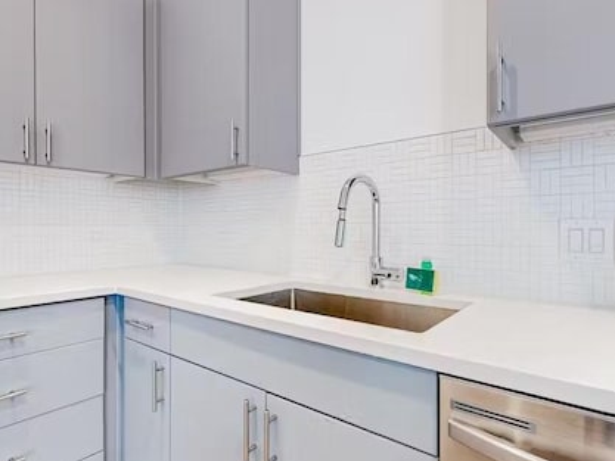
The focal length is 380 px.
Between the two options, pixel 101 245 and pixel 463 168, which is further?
pixel 101 245

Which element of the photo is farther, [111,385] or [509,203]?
[111,385]

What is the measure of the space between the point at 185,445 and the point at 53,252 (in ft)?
3.96

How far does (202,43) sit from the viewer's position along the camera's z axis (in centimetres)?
169

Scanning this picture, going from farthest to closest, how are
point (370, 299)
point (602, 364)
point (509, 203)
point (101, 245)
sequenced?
point (101, 245)
point (370, 299)
point (509, 203)
point (602, 364)

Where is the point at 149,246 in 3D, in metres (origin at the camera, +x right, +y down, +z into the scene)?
(-0.86, 0.09, 2.32)

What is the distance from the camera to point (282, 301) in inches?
61.7

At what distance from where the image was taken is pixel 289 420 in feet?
3.13

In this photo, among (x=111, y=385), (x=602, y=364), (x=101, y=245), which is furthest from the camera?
(x=101, y=245)

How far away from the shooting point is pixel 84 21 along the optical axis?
1.75m

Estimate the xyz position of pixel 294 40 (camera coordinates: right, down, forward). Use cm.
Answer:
(-4, -83, 170)

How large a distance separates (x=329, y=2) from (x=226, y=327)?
1.35 m

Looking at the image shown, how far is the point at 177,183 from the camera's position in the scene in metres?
2.39

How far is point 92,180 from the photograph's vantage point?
211cm

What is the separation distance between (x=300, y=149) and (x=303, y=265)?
51 cm

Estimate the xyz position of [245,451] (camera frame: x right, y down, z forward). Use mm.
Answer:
(-153, 586, 1046)

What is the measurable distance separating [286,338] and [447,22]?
3.72ft

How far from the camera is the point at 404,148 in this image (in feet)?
4.47

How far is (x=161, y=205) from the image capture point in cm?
237

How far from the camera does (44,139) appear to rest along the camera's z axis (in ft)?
5.44

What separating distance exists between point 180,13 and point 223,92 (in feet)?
1.65

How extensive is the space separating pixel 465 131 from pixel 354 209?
52 cm

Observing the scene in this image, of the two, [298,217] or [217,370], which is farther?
[298,217]
